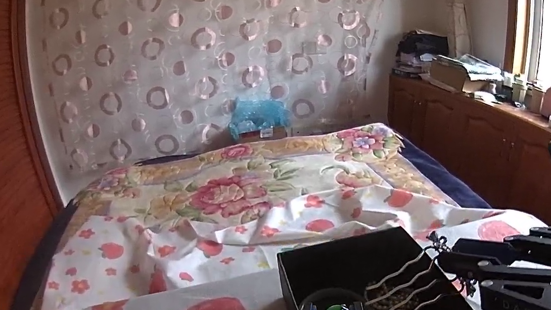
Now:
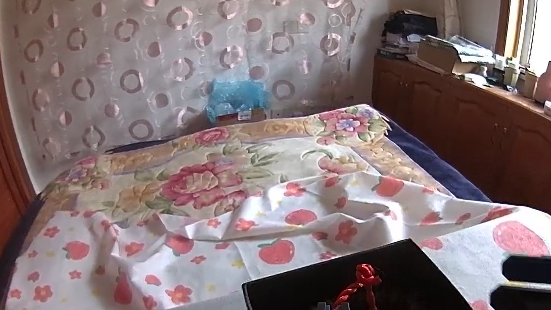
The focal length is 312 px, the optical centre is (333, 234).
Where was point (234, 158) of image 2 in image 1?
[258, 172]
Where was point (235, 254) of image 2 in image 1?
[261, 256]
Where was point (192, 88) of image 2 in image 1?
[216, 105]
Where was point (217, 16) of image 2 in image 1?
[239, 37]
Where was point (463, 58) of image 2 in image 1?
[472, 76]
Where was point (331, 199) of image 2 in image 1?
[347, 209]
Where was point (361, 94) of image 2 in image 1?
[377, 113]
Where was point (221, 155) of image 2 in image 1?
[246, 169]
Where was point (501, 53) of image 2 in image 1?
[509, 70]
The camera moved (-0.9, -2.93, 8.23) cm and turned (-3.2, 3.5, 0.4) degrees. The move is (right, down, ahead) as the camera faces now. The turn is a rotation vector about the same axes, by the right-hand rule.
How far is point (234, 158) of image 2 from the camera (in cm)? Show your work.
Same point in image 1: (258, 172)
Lens distortion: small
With the camera's turn undone = (258, 172) rotated by (3.2, -3.5, -0.4) degrees = (236, 153)
Parallax in y = 153 - 158 = -5 px, too small to triangulate
Depth ≈ 103.8 cm
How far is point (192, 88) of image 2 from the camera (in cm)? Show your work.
Same point in image 1: (216, 105)
Lens distortion: too large to triangulate
Depth ≈ 159.1 cm
